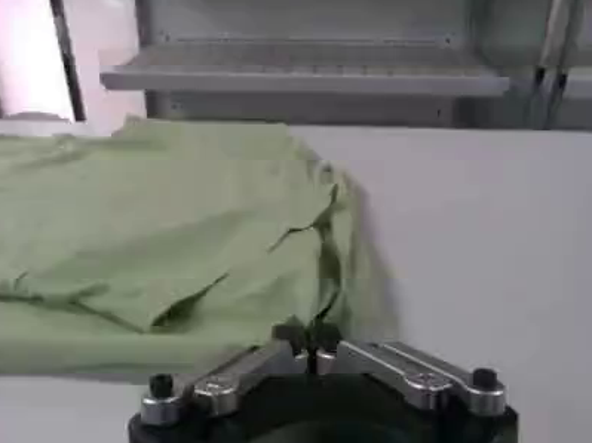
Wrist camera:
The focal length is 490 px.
[request] How far back from the lens is the spot at pixel (251, 171)? Tell me briefly.
[reply] About 17.6 inches.
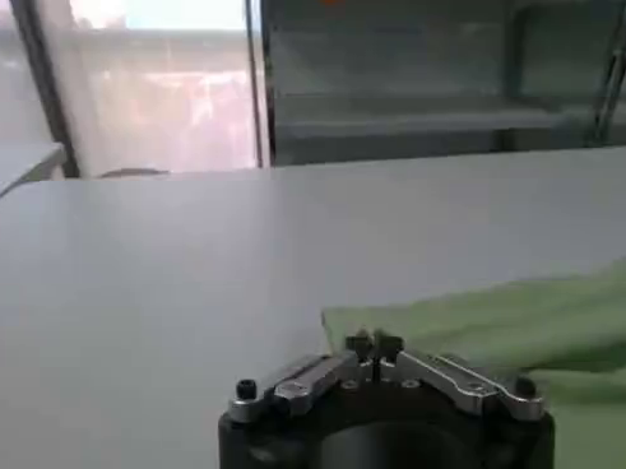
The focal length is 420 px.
[request] How far back from the lens is the spot at pixel (171, 50)? Tell me briefly.
[reply] About 59.0 inches.
